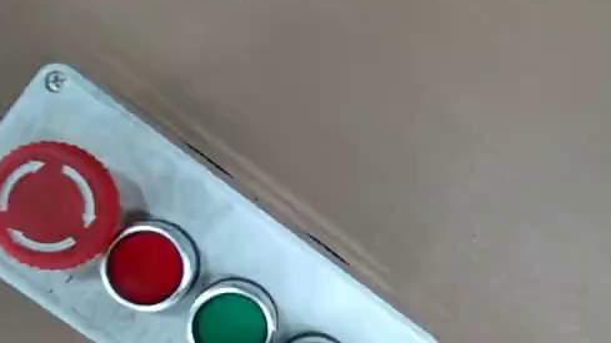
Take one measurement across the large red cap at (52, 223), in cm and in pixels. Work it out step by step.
Actual size ≈ 3.8 cm
Edges: (52, 141), (52, 268)
Size in pixels = 268 − 141 = 127 px
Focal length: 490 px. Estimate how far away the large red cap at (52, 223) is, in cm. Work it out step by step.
Depth = focal length × actual size / size in pixels = 490 × 3.8 / 127 = 14.7 cm
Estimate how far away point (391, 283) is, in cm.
23.6
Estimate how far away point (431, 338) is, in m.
0.174
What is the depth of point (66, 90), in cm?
15.7
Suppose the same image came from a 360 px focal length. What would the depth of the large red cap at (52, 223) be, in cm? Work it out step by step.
Depth = focal length × actual size / size in pixels = 360 × 3.8 / 127 = 10.8 cm
